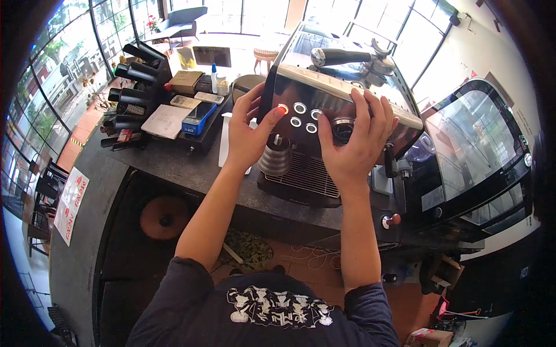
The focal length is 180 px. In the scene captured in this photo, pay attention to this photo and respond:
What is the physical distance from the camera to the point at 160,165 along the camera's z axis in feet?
2.160

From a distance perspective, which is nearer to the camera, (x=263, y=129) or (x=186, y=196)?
(x=263, y=129)

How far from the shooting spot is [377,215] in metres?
0.673

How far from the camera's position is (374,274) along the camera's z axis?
0.921ft

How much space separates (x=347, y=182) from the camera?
0.254m

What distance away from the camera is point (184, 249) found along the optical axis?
30.3 centimetres

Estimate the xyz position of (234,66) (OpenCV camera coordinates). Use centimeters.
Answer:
(-19.5, -55.0, 75.2)

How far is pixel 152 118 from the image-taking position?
24.57 inches

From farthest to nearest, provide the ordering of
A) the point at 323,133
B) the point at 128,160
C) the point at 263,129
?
the point at 128,160, the point at 263,129, the point at 323,133

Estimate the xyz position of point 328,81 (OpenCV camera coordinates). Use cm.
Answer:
(7.7, -13.5, 21.8)

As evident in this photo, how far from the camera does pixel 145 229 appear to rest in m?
0.683

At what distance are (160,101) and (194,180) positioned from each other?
426mm

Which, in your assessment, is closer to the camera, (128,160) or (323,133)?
(323,133)

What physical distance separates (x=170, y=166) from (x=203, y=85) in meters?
0.396

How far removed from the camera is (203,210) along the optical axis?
1.001ft

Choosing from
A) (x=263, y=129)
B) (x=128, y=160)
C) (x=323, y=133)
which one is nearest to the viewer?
(x=323, y=133)

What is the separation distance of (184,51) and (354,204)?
3.103ft

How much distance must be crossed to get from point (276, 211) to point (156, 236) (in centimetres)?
62.1

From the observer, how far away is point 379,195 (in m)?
0.711

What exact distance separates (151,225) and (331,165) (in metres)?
0.853

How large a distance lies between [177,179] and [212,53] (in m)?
0.599

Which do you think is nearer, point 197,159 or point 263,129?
point 263,129

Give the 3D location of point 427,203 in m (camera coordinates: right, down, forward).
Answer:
(0.621, 0.108, 0.510)
